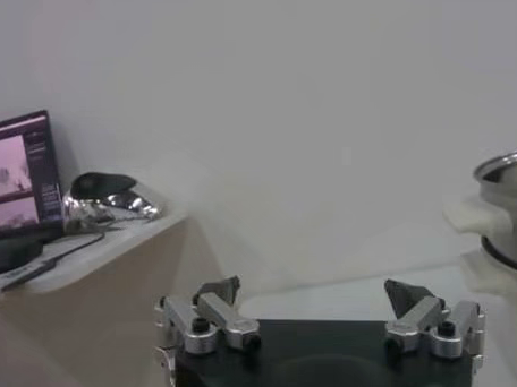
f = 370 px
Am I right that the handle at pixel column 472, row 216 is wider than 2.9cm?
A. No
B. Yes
B.
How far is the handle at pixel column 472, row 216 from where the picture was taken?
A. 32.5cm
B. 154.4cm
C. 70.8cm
A.
